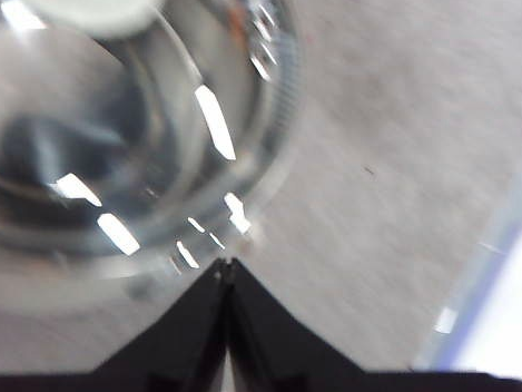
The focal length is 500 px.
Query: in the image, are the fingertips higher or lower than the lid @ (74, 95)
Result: The fingertips are lower in the image.
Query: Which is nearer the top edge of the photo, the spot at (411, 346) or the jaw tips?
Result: The jaw tips are closer to the top edge than the spot at (411, 346).
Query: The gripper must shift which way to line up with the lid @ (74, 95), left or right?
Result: To grasp the lid @ (74, 95), the jaws have to slide left.
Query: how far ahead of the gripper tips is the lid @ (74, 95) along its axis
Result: Along the gripper's pointing direction, the lid @ (74, 95) lies ahead of the fingertips by 21.9 centimeters.
